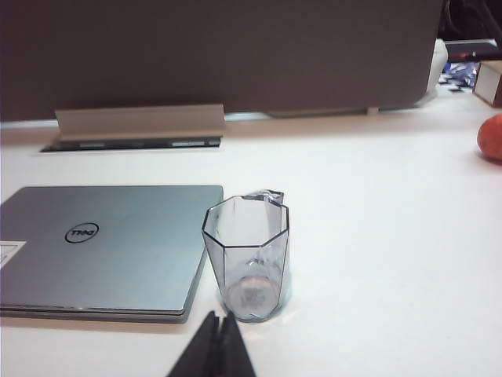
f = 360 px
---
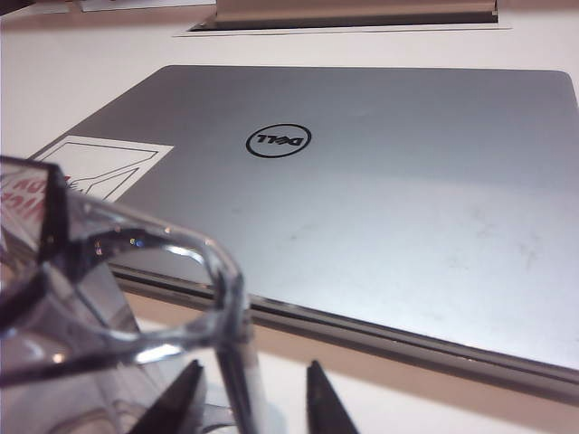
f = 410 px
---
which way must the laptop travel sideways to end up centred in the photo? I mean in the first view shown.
Right.
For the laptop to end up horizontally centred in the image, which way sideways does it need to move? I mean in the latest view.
Left.
